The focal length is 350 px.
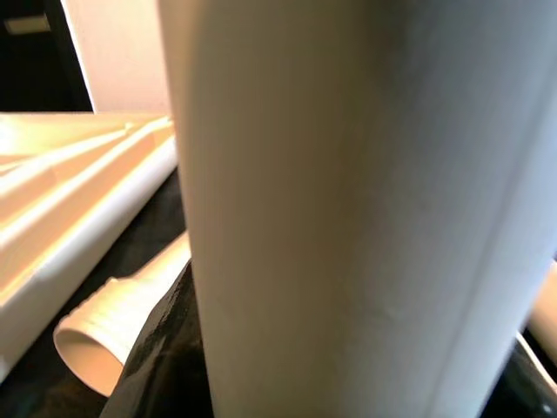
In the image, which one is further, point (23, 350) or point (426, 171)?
point (23, 350)

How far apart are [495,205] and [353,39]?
0.03 meters

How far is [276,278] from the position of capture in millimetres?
53

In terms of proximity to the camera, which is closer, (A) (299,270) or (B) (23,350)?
(A) (299,270)

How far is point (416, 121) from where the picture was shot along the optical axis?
0.04 metres

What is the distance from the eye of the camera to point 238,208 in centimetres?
5.2

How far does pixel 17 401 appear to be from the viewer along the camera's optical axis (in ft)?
0.58

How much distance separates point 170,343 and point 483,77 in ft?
0.20

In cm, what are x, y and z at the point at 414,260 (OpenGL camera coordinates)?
(1.9, -0.8, -4.9)

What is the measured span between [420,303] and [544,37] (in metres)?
0.04

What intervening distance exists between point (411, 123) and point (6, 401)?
0.758 ft

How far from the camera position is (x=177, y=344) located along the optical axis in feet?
0.20

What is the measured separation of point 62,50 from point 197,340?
89.1 cm

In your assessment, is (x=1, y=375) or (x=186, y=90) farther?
(x=1, y=375)

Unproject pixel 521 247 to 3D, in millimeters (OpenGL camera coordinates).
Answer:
(36, -7, -51)

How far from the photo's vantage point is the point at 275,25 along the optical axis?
4.1cm

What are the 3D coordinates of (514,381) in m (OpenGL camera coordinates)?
(0.043, -0.032, -0.062)

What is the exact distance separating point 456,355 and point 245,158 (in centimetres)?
4.7

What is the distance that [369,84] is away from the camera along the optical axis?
0.135 ft

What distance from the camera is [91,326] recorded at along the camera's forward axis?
150 millimetres

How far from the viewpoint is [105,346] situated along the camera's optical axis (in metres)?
0.14
